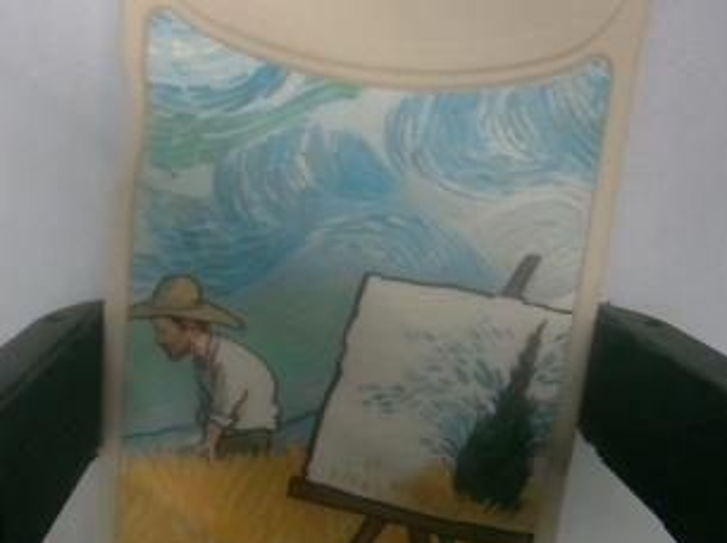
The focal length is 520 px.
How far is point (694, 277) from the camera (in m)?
0.100
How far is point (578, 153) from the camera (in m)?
0.075
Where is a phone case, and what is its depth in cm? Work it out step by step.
Position in the image: (368, 196)
Endpoints: (110, 285), (597, 285)
Size in pixels = 597 - 110 = 487 px
True size ≈ 7.4 cm
Distance from the camera = focal length × true size / size in pixels = 520 × 7.4 / 487 = 7.9 cm
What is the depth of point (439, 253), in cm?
7.4
